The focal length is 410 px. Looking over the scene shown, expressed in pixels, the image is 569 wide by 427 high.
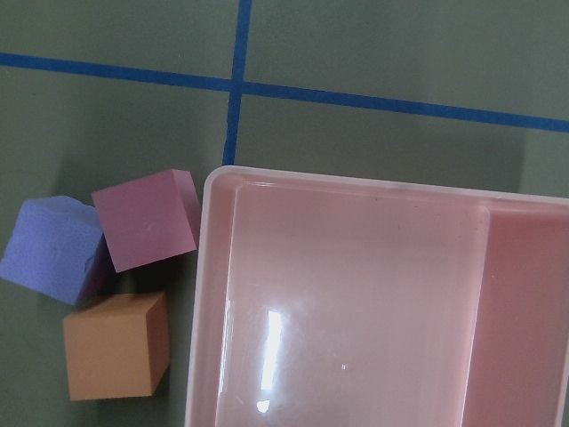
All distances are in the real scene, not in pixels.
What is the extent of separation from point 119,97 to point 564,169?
39.0cm

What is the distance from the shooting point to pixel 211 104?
34.5 centimetres

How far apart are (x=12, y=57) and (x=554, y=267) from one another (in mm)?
452

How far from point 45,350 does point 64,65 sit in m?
0.245

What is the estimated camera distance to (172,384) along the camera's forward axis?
36.4cm

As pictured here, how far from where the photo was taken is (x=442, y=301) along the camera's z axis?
1.197 ft

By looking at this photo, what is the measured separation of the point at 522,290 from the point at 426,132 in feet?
0.489

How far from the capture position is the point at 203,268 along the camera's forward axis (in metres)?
0.252

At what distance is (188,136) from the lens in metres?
0.347

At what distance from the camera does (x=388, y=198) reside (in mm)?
356

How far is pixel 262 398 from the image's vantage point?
0.366 m

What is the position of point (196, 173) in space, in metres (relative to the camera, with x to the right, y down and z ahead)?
(-0.075, -0.033, 0.350)

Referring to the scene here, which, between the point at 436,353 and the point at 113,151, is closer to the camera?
the point at 113,151

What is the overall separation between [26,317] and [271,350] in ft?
0.705

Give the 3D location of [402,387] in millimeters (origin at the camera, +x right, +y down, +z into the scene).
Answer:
(106, 158, 370)

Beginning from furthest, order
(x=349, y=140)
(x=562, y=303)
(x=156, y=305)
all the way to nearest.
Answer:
(x=349, y=140) → (x=156, y=305) → (x=562, y=303)

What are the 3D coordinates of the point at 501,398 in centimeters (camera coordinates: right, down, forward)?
(17.7, 15.2, 33.2)

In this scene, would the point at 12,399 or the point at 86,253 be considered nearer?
the point at 86,253

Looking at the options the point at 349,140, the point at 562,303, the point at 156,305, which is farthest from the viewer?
the point at 349,140

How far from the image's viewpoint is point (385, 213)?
0.357 metres

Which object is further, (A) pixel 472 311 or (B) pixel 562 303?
(A) pixel 472 311

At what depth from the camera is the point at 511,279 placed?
0.332 meters

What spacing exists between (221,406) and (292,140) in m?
0.243
